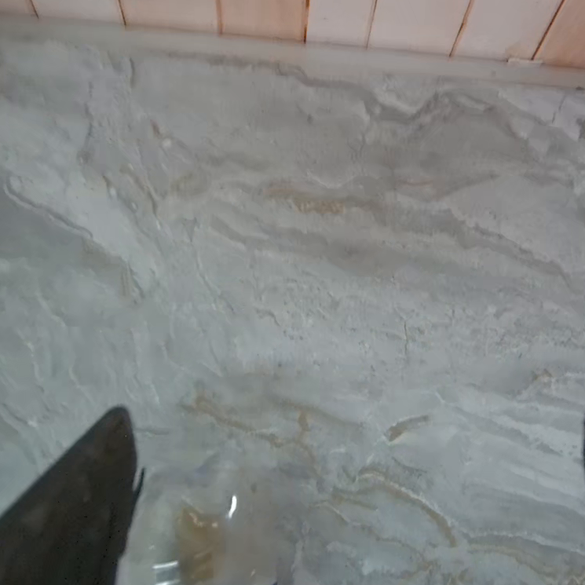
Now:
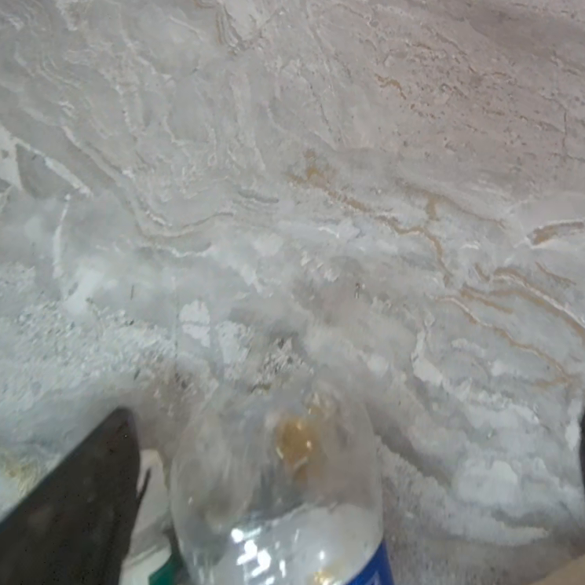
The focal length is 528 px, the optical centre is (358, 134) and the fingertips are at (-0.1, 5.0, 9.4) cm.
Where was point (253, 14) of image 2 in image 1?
[152, 267]
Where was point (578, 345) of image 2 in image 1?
[433, 530]
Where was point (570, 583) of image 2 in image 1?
out of view
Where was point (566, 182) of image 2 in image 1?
[411, 381]
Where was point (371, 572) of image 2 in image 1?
out of view
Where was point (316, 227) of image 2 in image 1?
[204, 452]
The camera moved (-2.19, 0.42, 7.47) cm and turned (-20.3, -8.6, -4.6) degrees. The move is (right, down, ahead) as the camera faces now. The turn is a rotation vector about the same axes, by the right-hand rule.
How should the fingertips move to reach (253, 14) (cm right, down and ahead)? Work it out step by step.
In image 1: (152, 267)
Lens distortion: small, but non-square pixels can throw off triangulation
Depth by eye ≈ 23.3 cm
Right of the camera ≈ -4.6 cm
Down from the camera ≈ -5.0 cm
From the fingertips = (right, down, depth) − fingertips = (-4.6, -5.0, 23.3) − (-0.1, 5.0, 9.4) = (-4.5, -10.0, 13.9) cm
Between the fingers? no
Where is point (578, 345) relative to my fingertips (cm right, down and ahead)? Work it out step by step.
In image 1: (433, 530)
Lens distortion: small
Corrected for the turn = (433, 530) rotated by (20.3, 8.6, 4.6) degrees = (476, 304)
Shift in x = 476 − 578 = -102 px
Pixels from centre = 476 − 358 = 118 px
Depth = (focal length × move right − pixels from centre × move ahead) / shift = (528 × (-2.19) − 118 × 7.47) / (-102) = (-1156.32 − 881.46) / (-102) = -2037.78 / (-102) = 20.0 cm
Right of the camera ≈ 8.4 cm
Down from the camera ≈ 7.5 cm
From the fingertips = (right, down, depth) − fingertips = (8.4, 7.5, 20.0) − (-0.1, 5.0, 9.4) = (8.5, 2.5, 10.6) cm
Between the fingers? no
